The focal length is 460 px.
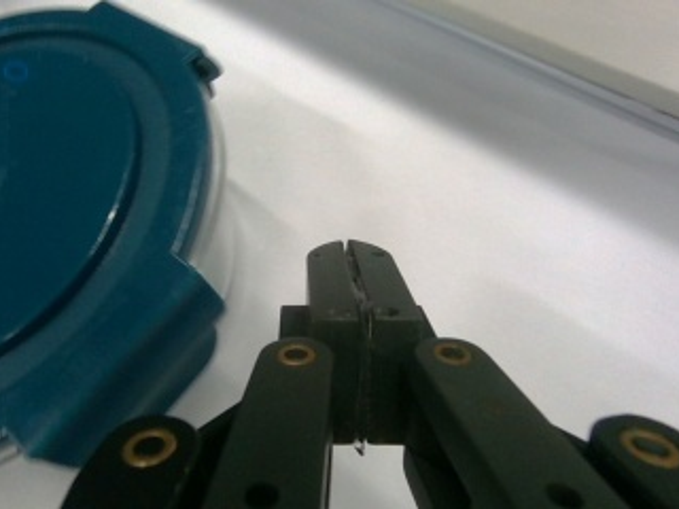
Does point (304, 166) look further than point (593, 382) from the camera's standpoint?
Yes

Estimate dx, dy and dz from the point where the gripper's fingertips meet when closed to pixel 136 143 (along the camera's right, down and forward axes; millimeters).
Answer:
(-55, -36, 7)

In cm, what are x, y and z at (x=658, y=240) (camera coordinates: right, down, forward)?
(10.9, -0.5, 16.5)

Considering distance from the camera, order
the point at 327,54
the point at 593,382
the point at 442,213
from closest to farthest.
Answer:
the point at 593,382 → the point at 442,213 → the point at 327,54

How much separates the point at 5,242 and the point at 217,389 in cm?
8.2

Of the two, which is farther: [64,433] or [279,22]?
[279,22]

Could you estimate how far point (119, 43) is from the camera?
0.451 ft

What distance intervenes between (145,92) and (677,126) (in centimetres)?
18.7

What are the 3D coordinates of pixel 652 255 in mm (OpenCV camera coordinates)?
(106, 0, 163)

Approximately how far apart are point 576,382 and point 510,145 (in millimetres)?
92

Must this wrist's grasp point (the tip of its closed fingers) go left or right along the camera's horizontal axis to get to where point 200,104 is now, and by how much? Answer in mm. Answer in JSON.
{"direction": "left", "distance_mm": 39}

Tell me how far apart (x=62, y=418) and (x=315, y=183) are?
127 mm

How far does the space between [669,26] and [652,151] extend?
0.170 feet

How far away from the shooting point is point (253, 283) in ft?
0.575

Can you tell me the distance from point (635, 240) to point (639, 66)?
6.7 centimetres

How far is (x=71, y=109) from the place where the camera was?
127 mm

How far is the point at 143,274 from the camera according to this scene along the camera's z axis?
0.341ft

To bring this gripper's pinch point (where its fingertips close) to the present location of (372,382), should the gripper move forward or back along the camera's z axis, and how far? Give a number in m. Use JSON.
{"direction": "back", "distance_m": 0.033}

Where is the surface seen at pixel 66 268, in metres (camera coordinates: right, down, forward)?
(-0.065, 0.003, 0.106)

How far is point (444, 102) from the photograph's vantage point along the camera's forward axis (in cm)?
20.1

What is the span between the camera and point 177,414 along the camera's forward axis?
0.157 meters

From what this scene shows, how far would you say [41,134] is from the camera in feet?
0.408

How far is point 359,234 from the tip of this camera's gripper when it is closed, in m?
0.069

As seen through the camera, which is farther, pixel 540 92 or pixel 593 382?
pixel 540 92

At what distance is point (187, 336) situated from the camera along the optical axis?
0.349 feet

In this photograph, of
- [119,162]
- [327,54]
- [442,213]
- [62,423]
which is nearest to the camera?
[62,423]

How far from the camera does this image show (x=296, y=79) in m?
0.217
